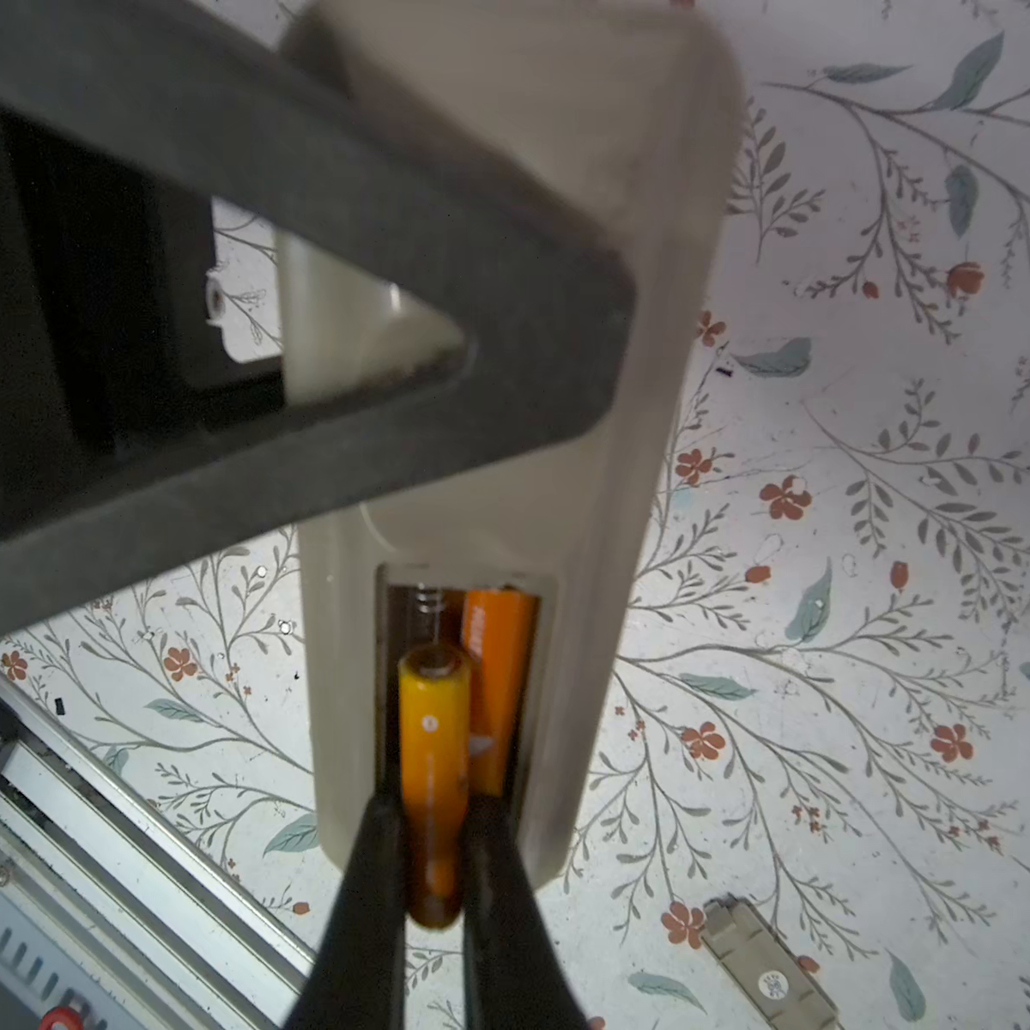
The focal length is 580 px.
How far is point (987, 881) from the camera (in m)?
0.217
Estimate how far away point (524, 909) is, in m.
0.069
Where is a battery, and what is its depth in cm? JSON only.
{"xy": [434, 670], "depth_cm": 7.8}
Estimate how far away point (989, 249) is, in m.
0.206
